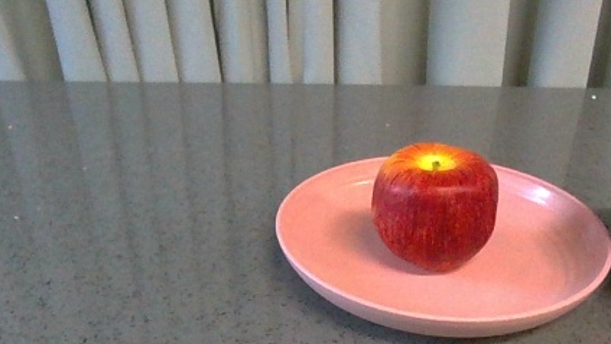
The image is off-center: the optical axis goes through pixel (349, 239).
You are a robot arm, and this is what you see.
Suppose the camera sits at the origin with axes x forward, y right, z down. Where, in centimetres, is the apple? Answer: (29.9, 4.4, -2.5)
